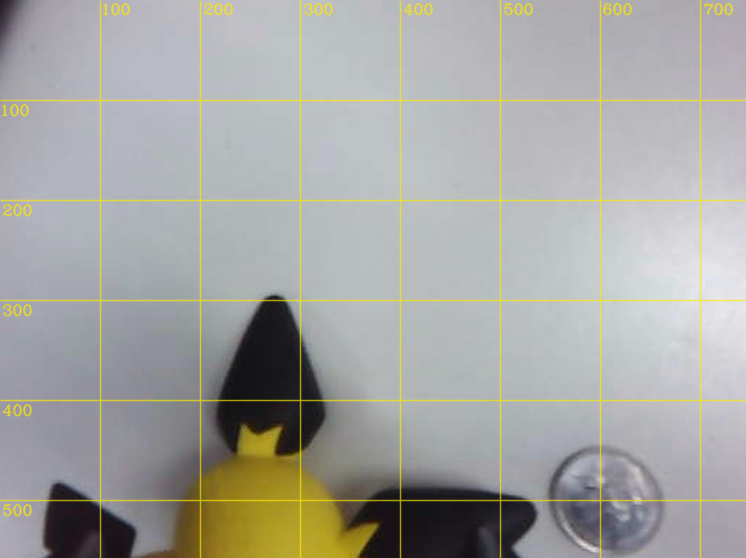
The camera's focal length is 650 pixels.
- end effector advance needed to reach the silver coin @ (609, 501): 0.02 meters
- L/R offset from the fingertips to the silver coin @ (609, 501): 0.05 meters to the right
